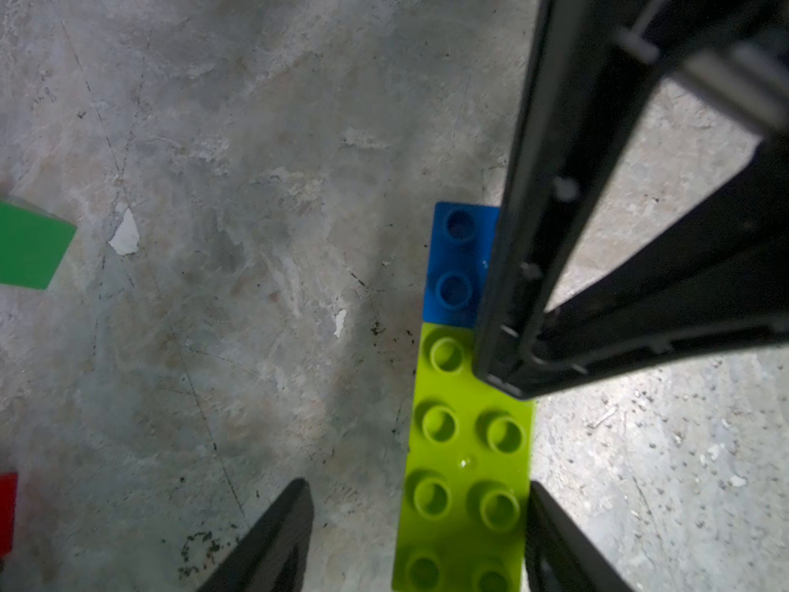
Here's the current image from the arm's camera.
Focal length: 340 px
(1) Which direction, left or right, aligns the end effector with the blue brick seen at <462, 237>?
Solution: right
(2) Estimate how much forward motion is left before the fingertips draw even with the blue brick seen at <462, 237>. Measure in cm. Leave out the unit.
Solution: 3.0
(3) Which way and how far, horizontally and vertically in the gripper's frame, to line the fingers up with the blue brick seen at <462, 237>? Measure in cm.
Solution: 1.4 to the right and 5.8 up
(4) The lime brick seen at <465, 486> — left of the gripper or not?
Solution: No.
